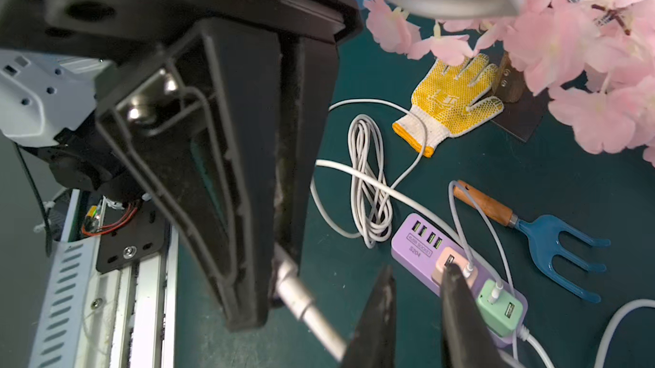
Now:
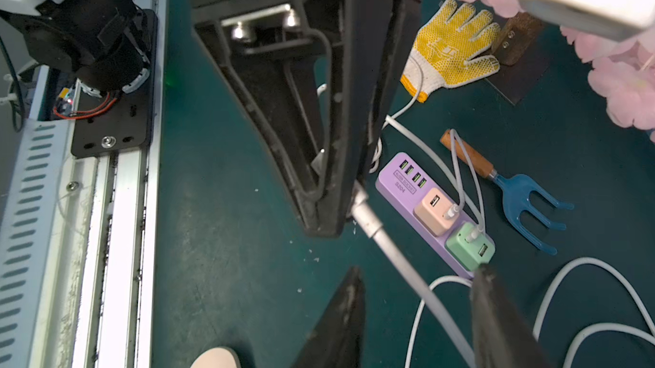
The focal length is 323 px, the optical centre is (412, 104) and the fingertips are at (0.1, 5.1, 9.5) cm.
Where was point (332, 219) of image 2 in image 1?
[250, 304]
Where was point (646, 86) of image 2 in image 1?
[607, 107]
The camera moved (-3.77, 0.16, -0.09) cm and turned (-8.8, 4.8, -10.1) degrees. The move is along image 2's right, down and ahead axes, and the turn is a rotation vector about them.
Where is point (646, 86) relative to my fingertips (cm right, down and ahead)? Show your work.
Match in image 1: (607, 107)
Lens distortion: small
Corrected for the turn = (607, 107) rotated by (8.8, -4.8, 10.1) degrees = (573, 89)
Shift in x = 573 - 646 = -73 px
Pixels from centre = 573 - 412 = 161 px
Depth = (focal length · move right - pixels from centre · move ahead) / shift = (323 · (-3.77) - 161 · (-0.09)) / (-73) = (-1217.71 - (-14.49)) / (-73) = -1203.22 / (-73) = 16.5 cm
Right of the camera = (x - centre x) · depth / focal length = (646 - 412) · 16.5 / 323 = 12.0 cm
Down from the camera = (y - centre y) · depth / focal length = (86 - 104) · 16.5 / 323 = -0.9 cm
Offset = (right, down, depth) - fingertips = (12.0, -0.9, 16.5) - (0.1, 5.1, 9.5) = (11.9, -6.0, 7.0) cm
Is that point where the fingertips would close? no
